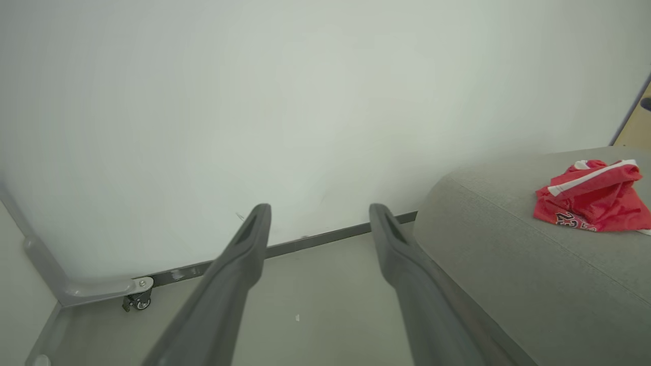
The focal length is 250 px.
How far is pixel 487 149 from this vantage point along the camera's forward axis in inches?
38.57

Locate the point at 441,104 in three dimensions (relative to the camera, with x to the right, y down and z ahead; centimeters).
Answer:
(36.4, -22.5, 78.1)

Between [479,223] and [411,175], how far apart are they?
14.36 inches

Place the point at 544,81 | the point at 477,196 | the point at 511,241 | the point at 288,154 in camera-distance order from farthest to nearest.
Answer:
the point at 544,81
the point at 288,154
the point at 477,196
the point at 511,241

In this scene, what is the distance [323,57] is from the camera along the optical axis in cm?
58.4

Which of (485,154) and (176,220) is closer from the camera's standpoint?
(176,220)

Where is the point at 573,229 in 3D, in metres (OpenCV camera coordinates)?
(0.444, 0.095, 0.425)

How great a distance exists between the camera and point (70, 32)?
1.321 feet

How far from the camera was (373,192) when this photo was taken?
85.9 cm

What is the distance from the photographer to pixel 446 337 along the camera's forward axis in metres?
0.06

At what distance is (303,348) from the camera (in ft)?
1.85

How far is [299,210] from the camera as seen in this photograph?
2.533ft

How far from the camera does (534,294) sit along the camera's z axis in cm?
43.8

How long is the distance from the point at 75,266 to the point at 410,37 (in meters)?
1.02

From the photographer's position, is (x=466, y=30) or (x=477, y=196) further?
(x=466, y=30)

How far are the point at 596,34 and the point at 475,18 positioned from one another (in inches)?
27.18

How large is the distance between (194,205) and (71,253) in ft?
0.99

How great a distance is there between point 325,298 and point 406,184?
1.564 feet

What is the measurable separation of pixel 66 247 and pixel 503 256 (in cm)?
97.2

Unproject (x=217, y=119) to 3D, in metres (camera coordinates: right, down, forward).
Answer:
(-0.244, -0.128, 0.563)

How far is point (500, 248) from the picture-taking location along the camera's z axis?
498 millimetres

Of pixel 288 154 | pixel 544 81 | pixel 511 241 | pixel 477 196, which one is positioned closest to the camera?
pixel 511 241

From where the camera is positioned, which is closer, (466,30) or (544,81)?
(466,30)
